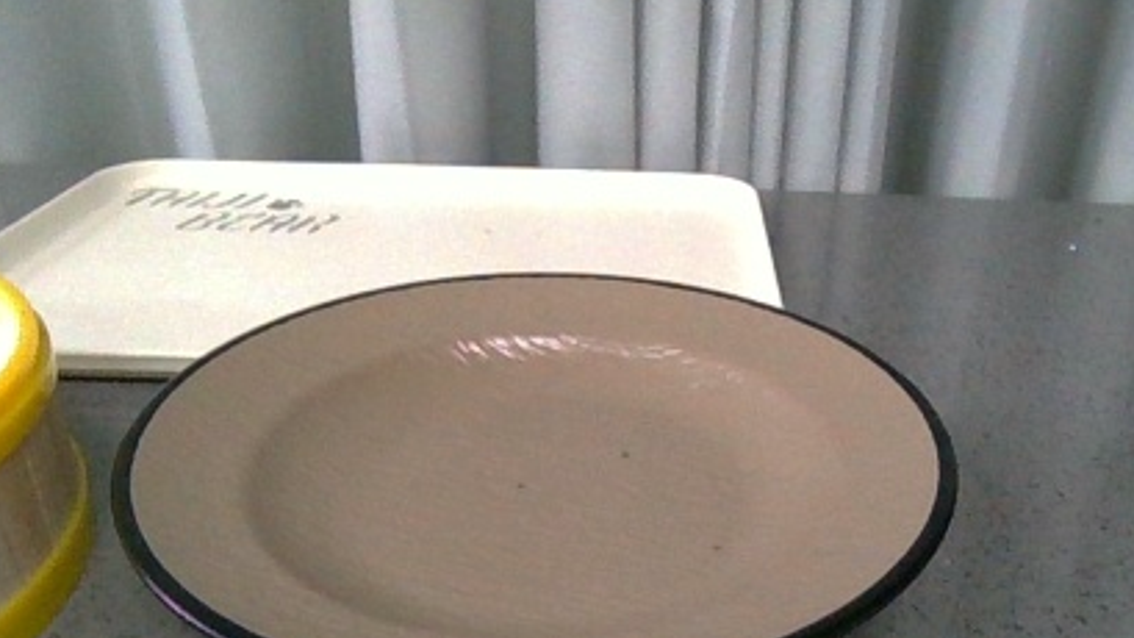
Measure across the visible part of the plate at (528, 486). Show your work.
Physical span ≈ 20.9 cm
Opposite edges: (115, 489), (955, 489)
Span in pixels = 955 − 115 = 840 px
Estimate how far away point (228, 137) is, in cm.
68.6
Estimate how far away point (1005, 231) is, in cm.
63.1
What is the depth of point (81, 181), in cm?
69.1
